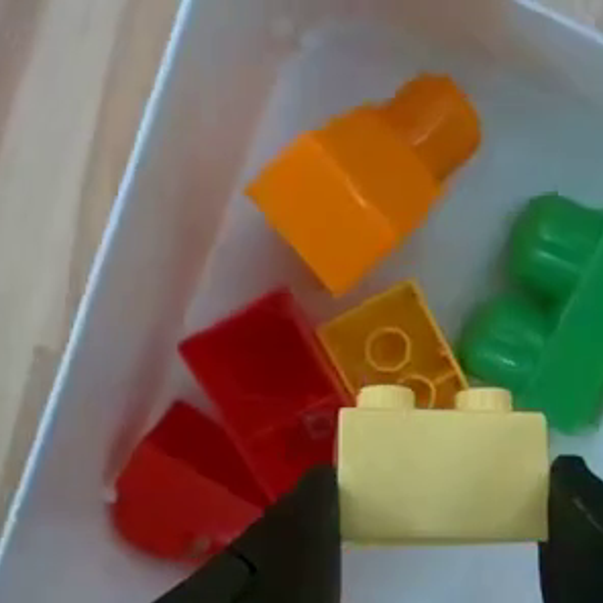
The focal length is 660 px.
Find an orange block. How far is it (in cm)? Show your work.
Position in the image: (347, 190)
Edges: (333, 120), (422, 221)
Apparent span = sqrt((422 - 333)^2 + (221 - 120)^2) = 135 px
Real span ≈ 3.0 cm
Distance from the camera = focal length * real span / apparent span = 660 * 3.0 / 135 = 14.7 cm
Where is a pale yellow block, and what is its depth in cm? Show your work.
Position in the image: (441, 469)
Edges: (339, 464), (546, 464)
Apparent span = 546 - 339 = 207 px
Real span ≈ 3.1 cm
Distance from the camera = focal length * real span / apparent span = 660 * 3.1 / 207 = 9.9 cm
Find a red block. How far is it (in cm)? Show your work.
Position in the image: (255, 359)
Edges: (225, 422), (327, 359)
Apparent span = sqrt((327 - 225)^2 + (422 - 359)^2) = 120 px
Real span ≈ 3.3 cm
Distance from the camera = focal length * real span / apparent span = 660 * 3.3 / 120 = 18.1 cm
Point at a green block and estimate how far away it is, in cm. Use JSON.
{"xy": [551, 335], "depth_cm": 18.3}
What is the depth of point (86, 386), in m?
0.148
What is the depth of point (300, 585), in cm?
6.9
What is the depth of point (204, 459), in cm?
18.4
